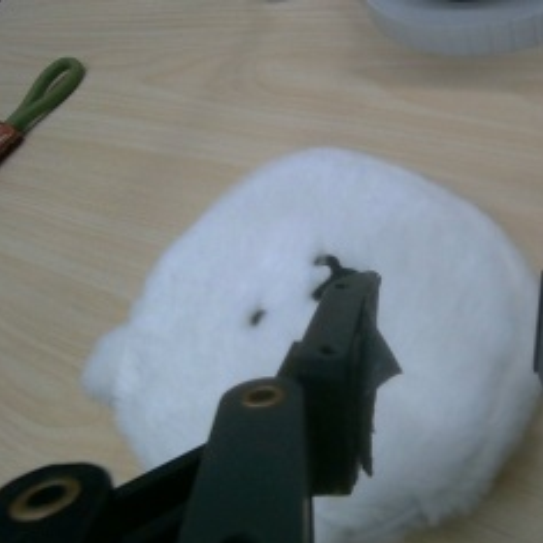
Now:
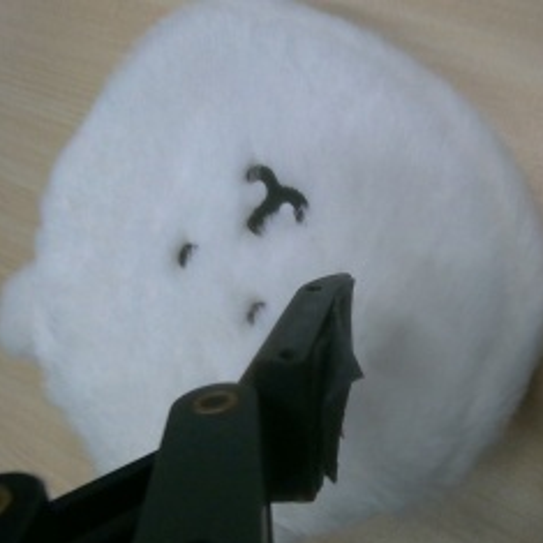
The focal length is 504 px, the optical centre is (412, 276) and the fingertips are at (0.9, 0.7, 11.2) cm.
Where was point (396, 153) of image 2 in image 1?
[436, 237]
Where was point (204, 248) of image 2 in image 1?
[275, 311]
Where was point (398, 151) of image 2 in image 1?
[437, 236]
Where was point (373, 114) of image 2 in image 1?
[420, 213]
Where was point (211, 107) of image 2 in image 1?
[296, 214]
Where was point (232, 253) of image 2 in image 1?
[299, 313]
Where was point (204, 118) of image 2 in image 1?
[289, 222]
